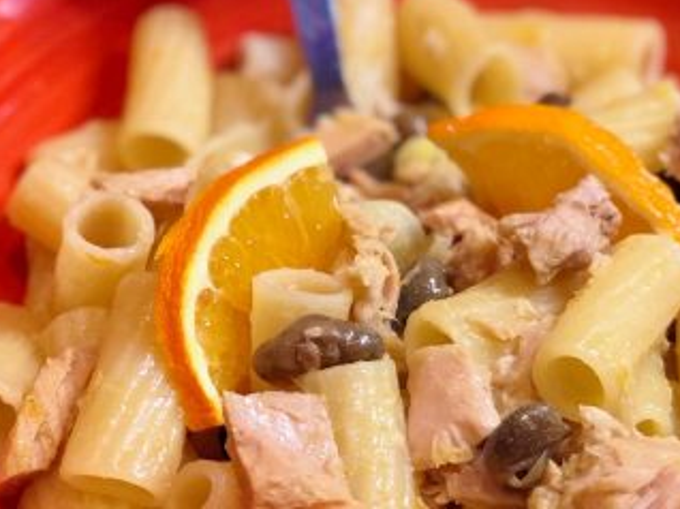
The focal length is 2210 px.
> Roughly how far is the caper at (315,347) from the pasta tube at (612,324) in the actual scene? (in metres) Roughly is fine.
0.05 metres.
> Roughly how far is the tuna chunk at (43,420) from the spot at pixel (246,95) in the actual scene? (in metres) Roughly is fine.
0.11 metres.
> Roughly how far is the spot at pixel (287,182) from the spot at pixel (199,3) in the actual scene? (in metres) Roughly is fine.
0.10 metres.
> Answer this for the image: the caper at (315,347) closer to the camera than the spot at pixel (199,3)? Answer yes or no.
Yes.
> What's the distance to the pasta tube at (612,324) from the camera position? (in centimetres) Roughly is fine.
39 centimetres.
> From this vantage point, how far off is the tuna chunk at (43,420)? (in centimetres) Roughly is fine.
39 centimetres.
